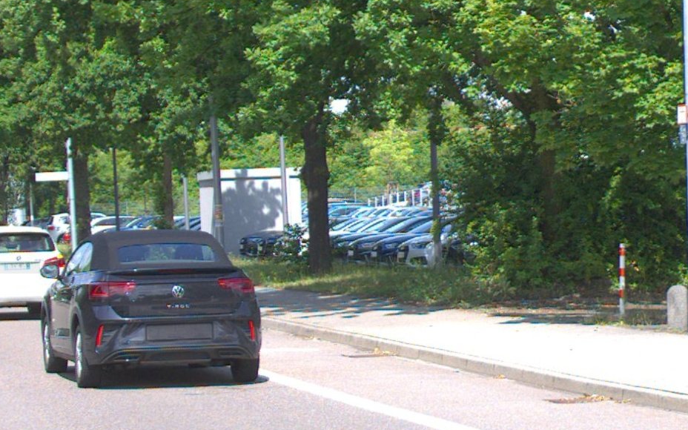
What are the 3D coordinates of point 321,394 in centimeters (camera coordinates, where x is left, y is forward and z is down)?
(21, 2330, 163)

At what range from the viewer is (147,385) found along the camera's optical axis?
25.0 meters

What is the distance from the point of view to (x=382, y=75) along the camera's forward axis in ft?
132

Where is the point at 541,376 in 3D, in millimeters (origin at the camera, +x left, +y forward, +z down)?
(-1893, 24338, 1536)

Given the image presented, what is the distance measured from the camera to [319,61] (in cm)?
3735

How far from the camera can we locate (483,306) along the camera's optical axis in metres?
36.1

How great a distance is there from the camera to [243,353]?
2391 centimetres

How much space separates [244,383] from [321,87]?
13.9m

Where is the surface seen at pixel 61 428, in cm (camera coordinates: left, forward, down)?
(223, 2022, 167)

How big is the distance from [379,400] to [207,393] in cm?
214

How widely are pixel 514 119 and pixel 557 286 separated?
120 inches

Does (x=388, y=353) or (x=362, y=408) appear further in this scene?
(x=388, y=353)

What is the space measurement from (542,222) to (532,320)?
5.97 meters

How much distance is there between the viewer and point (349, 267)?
50796mm

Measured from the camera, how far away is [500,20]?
3451 cm

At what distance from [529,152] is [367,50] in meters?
3.07

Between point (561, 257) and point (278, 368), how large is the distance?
13.7m

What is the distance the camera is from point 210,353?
23828 millimetres

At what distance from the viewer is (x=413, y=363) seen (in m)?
27.6
